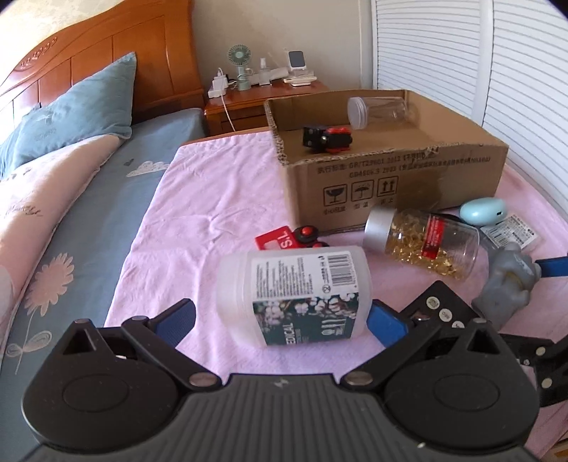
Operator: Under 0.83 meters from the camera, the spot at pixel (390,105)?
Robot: yes
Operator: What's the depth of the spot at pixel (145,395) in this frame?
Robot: 0.048 meters
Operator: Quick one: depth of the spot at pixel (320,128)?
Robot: 0.303 meters
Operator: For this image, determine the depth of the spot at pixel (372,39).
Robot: 0.960 meters
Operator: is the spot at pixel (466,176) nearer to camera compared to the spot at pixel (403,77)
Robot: yes
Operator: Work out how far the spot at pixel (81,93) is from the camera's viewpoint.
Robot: 0.669 meters
